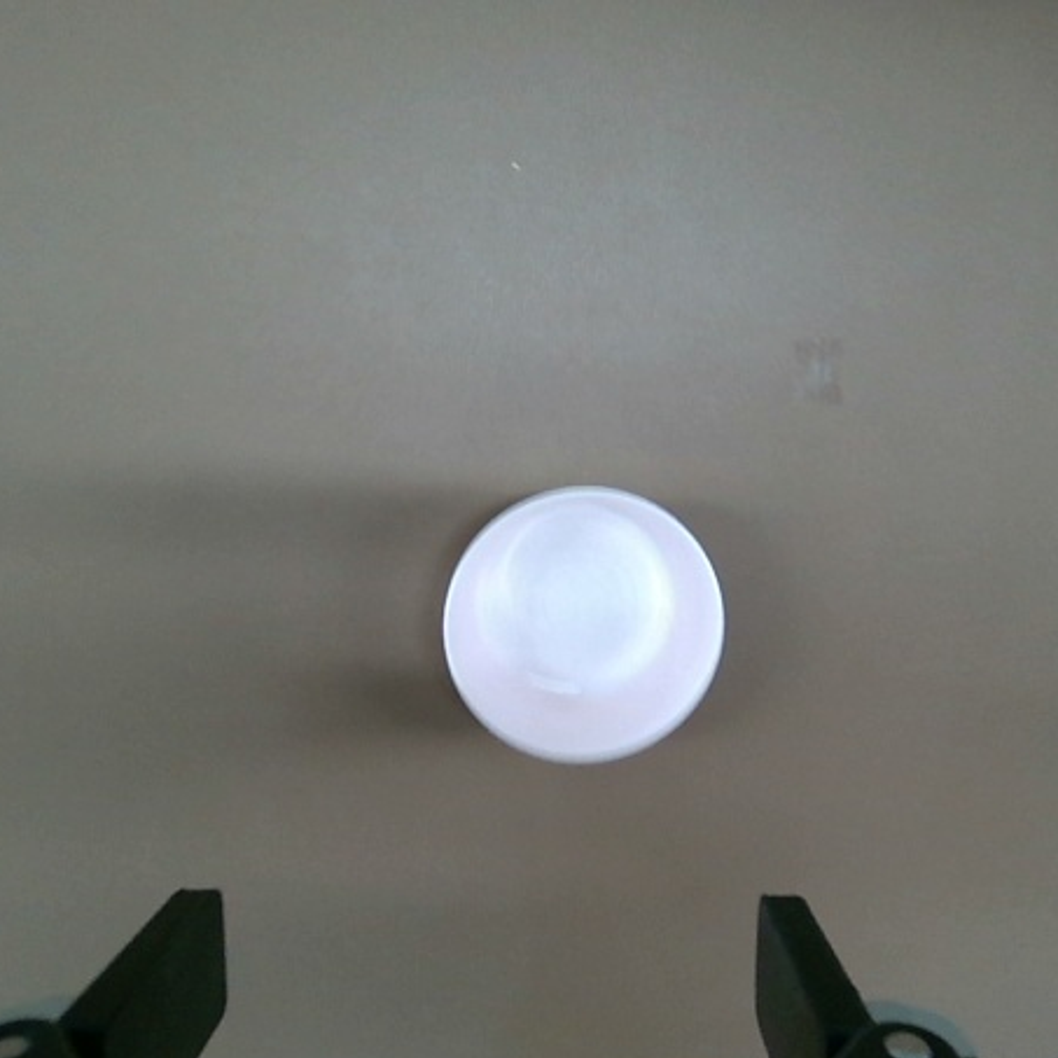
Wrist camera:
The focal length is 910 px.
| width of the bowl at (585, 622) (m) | 0.128 |
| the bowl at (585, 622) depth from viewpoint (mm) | 427 |
